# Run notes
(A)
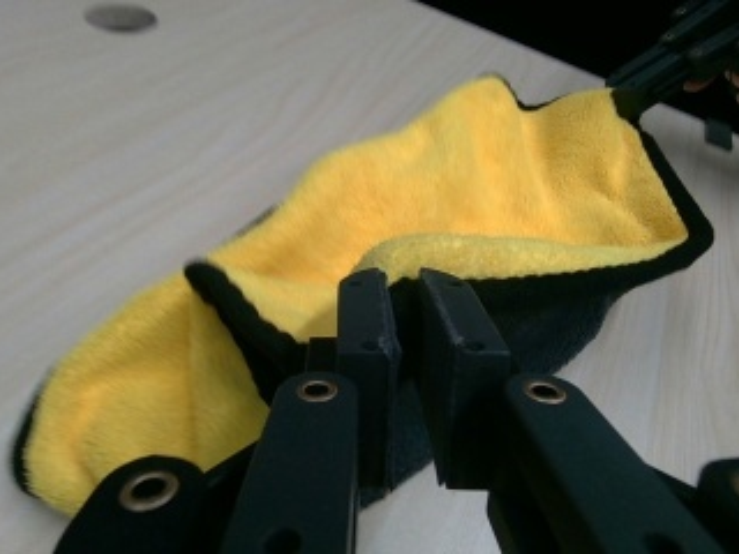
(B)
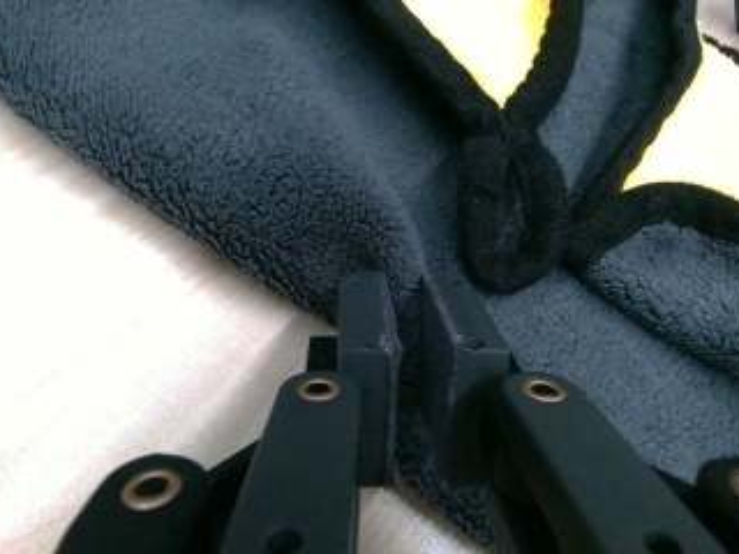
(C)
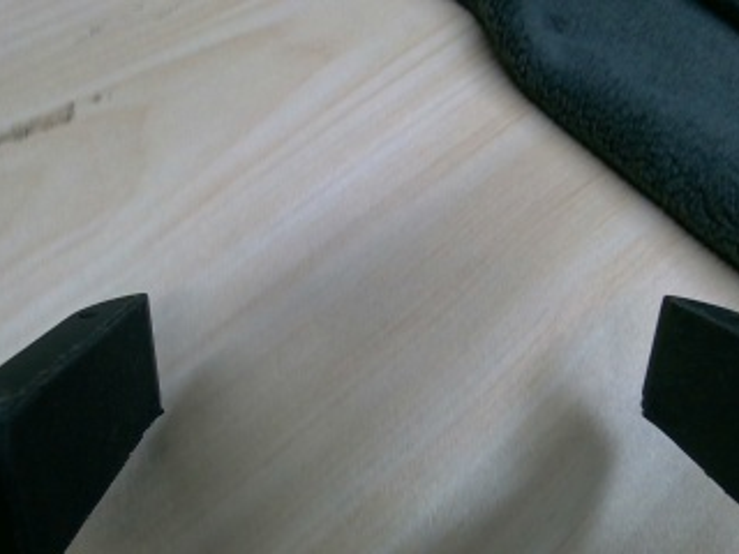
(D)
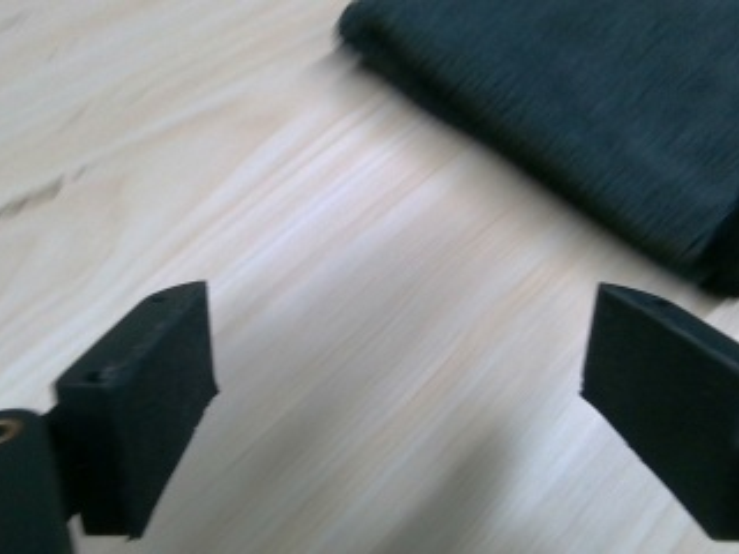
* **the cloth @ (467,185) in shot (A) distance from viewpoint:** 0.28 meters
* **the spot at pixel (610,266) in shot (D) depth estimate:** 0.15 meters
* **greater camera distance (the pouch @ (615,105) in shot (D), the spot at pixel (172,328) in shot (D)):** the pouch @ (615,105) in shot (D)
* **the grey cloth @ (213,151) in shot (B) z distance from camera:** 0.10 meters
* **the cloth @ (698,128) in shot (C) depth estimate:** 0.13 meters
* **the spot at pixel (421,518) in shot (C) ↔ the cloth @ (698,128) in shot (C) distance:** 0.11 meters
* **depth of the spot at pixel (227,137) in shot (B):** 0.10 meters
